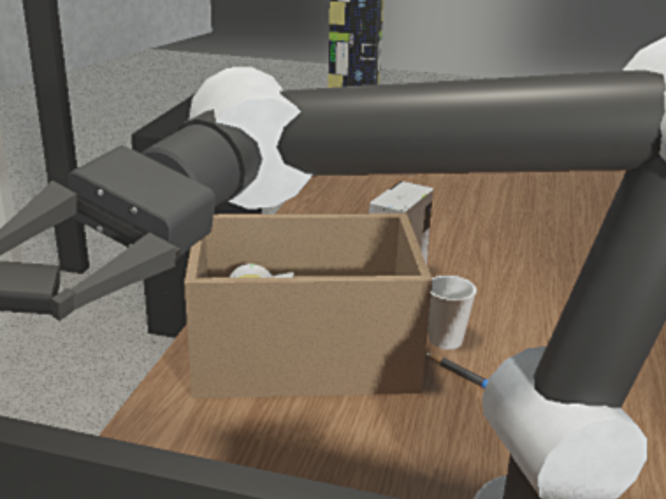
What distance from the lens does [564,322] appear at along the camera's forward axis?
2.322 feet

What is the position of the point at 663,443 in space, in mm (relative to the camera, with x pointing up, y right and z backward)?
(-236, 401, -973)

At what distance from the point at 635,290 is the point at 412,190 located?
2.036ft

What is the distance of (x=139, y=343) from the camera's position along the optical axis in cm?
236.4

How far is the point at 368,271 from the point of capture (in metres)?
1.174

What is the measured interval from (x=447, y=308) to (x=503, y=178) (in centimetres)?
73.2

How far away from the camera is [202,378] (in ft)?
3.312

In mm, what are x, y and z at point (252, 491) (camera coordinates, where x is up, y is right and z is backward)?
(-124, -42, -407)

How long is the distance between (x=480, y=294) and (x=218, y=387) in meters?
0.484

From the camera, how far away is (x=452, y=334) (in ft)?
3.703

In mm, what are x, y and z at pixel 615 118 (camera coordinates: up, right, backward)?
(103, 222, -628)

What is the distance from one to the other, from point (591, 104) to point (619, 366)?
225mm

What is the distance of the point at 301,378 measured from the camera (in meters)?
1.021

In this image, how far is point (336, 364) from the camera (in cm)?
101.6

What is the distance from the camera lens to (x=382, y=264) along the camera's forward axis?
1170 mm

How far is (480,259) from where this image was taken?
55.23 inches
